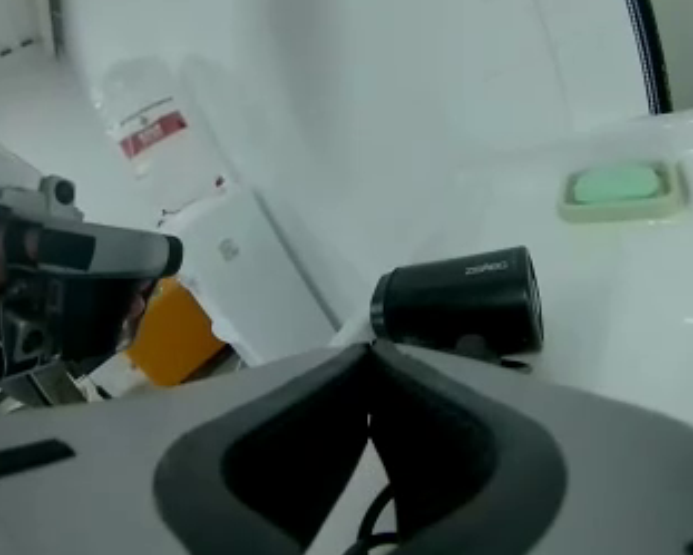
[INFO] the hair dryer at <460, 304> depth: 217 millimeters.
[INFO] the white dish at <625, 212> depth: 259 millimeters.
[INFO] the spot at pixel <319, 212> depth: 854 millimeters.
